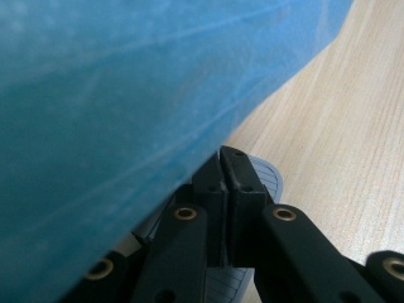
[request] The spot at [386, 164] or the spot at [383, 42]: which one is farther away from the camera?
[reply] spot at [383, 42]
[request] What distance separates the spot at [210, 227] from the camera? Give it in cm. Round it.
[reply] 8
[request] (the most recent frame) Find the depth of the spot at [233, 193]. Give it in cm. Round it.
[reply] 7
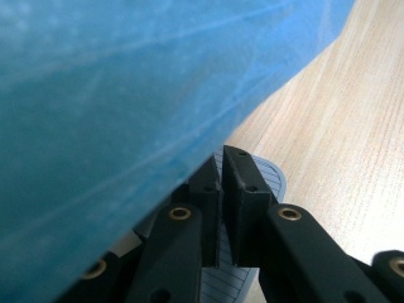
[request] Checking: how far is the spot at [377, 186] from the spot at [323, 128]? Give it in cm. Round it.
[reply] 4
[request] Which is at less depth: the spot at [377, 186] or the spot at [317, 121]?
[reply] spot at [377, 186]
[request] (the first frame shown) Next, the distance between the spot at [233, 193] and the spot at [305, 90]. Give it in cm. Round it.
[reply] 11
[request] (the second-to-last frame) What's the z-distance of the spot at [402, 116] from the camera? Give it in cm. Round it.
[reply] 14
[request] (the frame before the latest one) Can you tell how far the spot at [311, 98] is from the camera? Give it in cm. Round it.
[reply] 16
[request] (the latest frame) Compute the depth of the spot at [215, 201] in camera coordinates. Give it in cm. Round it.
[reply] 8
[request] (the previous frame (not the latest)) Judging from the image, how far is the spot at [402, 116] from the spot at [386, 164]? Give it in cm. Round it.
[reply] 3
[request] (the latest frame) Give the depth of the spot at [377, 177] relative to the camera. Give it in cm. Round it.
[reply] 12
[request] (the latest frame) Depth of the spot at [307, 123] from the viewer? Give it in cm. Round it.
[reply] 15
